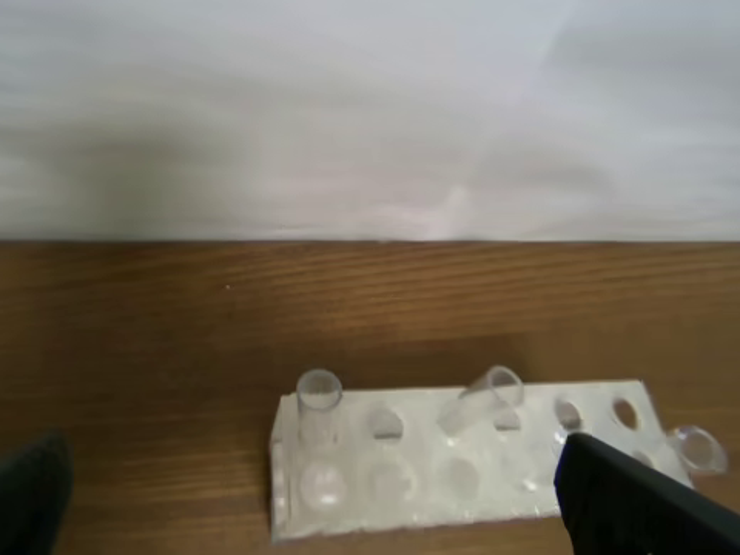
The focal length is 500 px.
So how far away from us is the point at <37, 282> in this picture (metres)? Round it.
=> 0.30 m
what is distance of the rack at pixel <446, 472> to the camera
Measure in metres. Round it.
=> 0.21 m
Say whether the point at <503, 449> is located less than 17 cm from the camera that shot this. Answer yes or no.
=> no
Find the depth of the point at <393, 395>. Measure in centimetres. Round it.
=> 23 cm
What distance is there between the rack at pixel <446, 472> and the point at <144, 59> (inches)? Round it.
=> 9 in
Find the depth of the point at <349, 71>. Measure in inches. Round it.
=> 10 in
